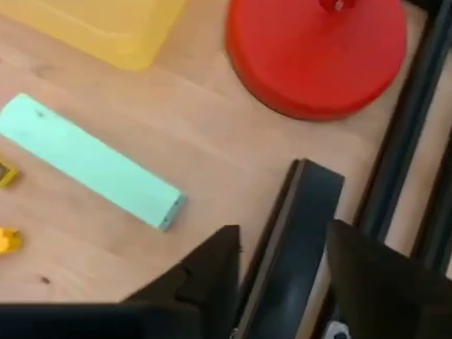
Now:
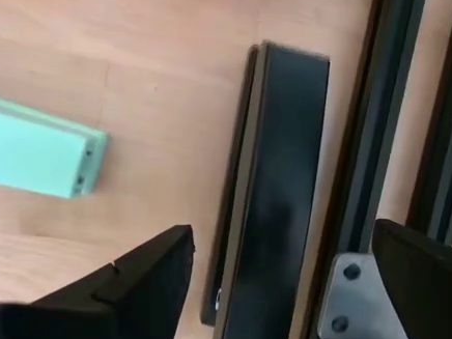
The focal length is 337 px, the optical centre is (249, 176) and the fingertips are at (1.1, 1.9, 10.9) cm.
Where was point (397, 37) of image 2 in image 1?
[394, 170]
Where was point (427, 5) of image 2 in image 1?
[418, 155]
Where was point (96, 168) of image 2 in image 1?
[174, 216]
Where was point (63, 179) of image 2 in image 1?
[158, 215]
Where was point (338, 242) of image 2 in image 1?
[332, 314]
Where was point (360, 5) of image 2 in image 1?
[372, 148]
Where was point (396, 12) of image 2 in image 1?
[395, 156]
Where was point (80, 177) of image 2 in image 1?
[165, 218]
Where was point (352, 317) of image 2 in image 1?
out of view
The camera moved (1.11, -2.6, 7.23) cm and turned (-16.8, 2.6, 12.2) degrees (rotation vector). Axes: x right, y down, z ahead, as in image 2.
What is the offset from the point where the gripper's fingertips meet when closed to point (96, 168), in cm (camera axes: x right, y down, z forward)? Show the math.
Same point in image 1: (174, 216)
Lens distortion: small
With the camera's turn undone = (174, 216) rotated by (16.8, -2.6, -12.2) degrees = (157, 134)
Parallax in x = 157 − 96 = 61 px
Pixels from centre = 157 − 249 = -92 px
Depth = (focal length × move right − pixels from centre × move ahead) / parallax = (337 × 1.11 − (-92) × 7.23) / 61 = (374.07 − (-665.16)) / 61 = 1039.23 / 61 = 17.0 cm
Right of the camera = (x − centre x) × depth / focal length = (96 − 249) × 17.0 / 337 = -7.7 cm
Down from the camera = (y − centre y) × depth / focal length = (168 − 176) × 17.0 / 337 = -0.4 cm
Offset = (right, down, depth) − fingertips = (-7.7, -0.4, 17.0) − (1.1, 1.9, 10.9) = (-8.8, -2.3, 6.1) cm
Between the fingers? no
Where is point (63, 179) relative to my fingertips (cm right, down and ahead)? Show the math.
Same point in image 1: (158, 215)
Lens distortion: small
With the camera's turn undone = (158, 215) rotated by (16.8, -2.6, -12.2) degrees = (141, 136)
Parallax in x = 141 − 63 = 78 px
Pixels from centre = 141 − 249 = -108 px
Depth = (focal length × move right − pixels from centre × move ahead) / parallax = (337 × 1.11 − (-108) × 7.23) / 78 = (374.07 − (-780.84)) / 78 = 1154.91 / 78 = 14.8 cm
Right of the camera = (x − centre x) × depth / focal length = (63 − 249) × 14.8 / 337 = -8.2 cm
Down from the camera = (y − centre y) × depth / focal length = (179 − 176) × 14.8 / 337 = 0.1 cm
Offset = (right, down, depth) − fingertips = (-8.2, 0.1, 14.8) − (1.1, 1.9, 10.9) = (-9.3, -1.8, 3.9) cm
Between the fingers? no
